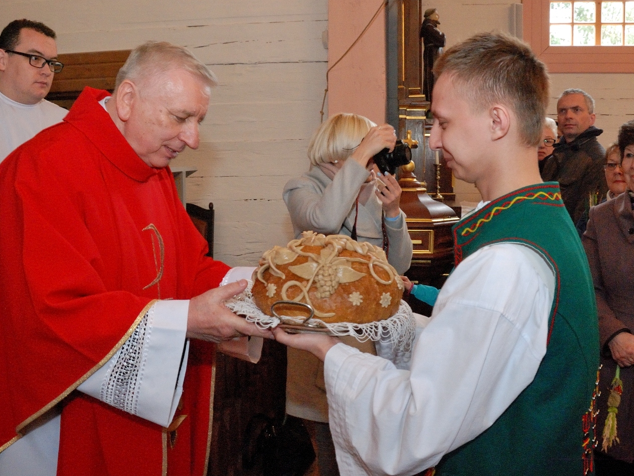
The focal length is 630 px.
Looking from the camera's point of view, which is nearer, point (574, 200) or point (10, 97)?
point (10, 97)

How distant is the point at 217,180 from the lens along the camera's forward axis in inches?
197

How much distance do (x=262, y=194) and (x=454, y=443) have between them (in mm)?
3850

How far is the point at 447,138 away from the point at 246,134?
12.0 ft

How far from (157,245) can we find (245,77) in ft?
9.94

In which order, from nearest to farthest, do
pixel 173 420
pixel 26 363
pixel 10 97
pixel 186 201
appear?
pixel 26 363 → pixel 173 420 → pixel 10 97 → pixel 186 201

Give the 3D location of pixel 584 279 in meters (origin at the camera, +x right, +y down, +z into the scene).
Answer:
(0.56, 0.09, 1.30)

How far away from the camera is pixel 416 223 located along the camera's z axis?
3397 millimetres

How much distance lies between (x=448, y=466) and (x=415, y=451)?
0.19m

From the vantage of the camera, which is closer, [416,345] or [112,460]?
[416,345]

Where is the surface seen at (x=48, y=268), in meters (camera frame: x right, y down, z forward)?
(-0.70, 0.08, 1.67)

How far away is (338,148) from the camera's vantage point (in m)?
2.87

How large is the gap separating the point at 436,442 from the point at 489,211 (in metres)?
0.49

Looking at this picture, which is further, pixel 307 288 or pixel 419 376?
pixel 307 288

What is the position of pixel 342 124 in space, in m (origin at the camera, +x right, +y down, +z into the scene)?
(0.12, -0.52, 2.88)

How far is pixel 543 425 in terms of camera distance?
1255 mm

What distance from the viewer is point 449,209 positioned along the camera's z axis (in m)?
3.51

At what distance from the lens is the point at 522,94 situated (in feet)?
4.39

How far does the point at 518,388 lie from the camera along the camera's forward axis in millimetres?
1214

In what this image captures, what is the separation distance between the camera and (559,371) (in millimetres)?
1266

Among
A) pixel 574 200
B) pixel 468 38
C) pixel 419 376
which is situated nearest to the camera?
pixel 419 376

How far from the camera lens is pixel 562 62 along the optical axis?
6.59m

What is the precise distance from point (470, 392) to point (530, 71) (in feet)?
2.29
